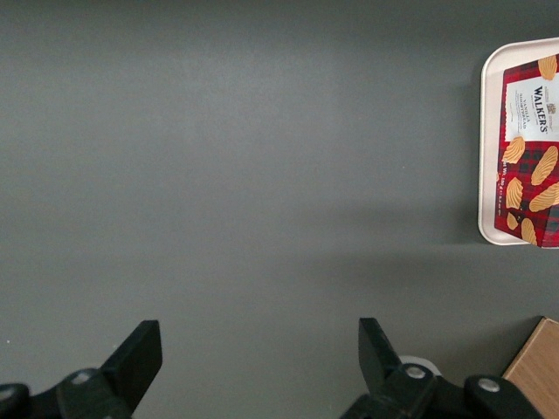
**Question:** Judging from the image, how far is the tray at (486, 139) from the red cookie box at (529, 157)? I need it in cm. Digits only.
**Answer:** 6

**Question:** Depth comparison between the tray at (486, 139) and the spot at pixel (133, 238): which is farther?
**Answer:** spot at pixel (133, 238)

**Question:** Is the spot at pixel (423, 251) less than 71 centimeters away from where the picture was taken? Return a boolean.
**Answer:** True

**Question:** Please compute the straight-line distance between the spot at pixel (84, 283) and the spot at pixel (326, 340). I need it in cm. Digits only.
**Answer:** 41

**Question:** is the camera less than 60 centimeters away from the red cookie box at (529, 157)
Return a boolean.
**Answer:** True

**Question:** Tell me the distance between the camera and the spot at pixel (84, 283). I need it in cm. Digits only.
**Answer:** 57

